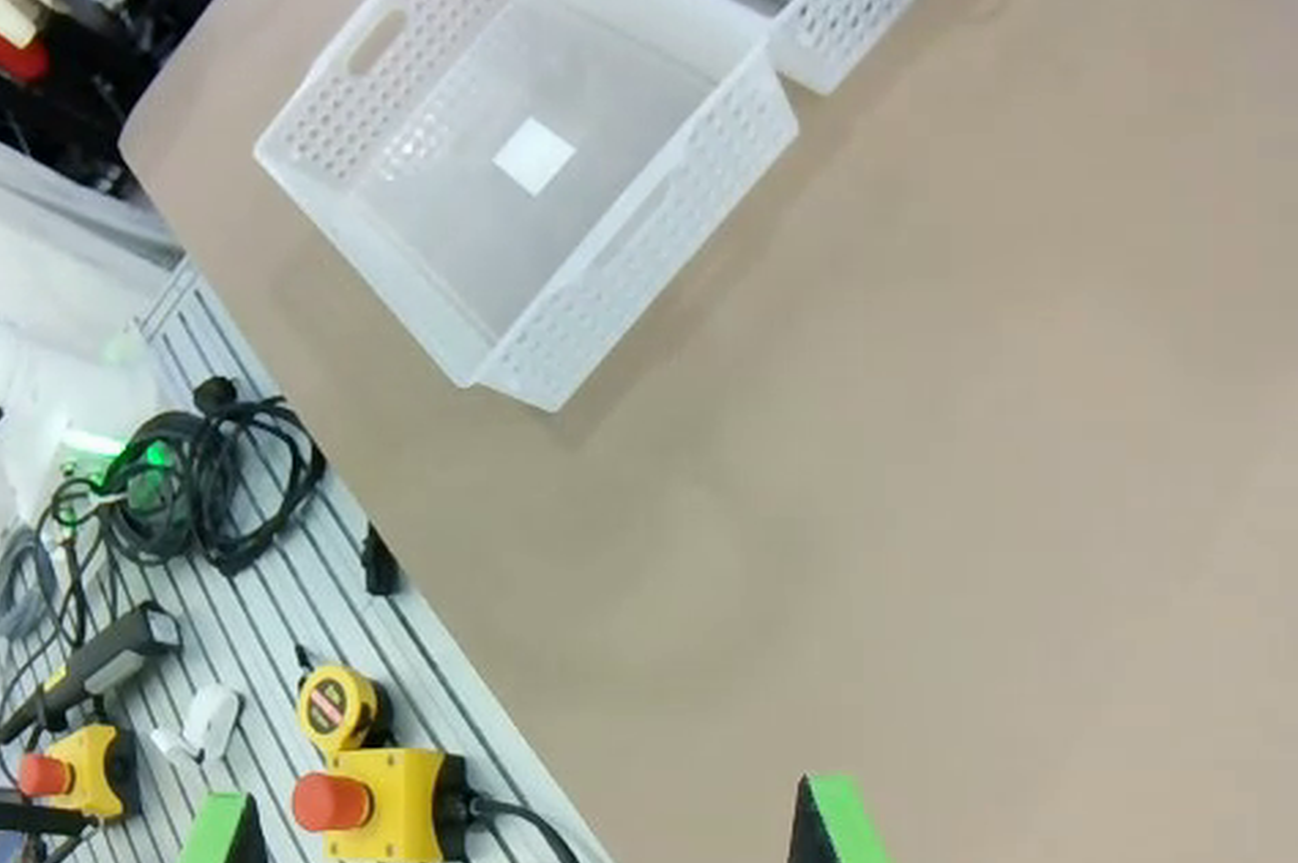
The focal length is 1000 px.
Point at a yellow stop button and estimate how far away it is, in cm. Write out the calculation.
Location: (364, 796)
Edge pixels: (293, 805), (465, 805)
Apparent size = 465 − 293 = 172 px
Actual size ≈ 11.0 cm
Depth = focal length × actual size / apparent size = 1000 × 11.0 / 172 = 64.0 cm
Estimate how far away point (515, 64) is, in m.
0.585
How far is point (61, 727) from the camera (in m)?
0.878
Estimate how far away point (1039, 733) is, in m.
0.334
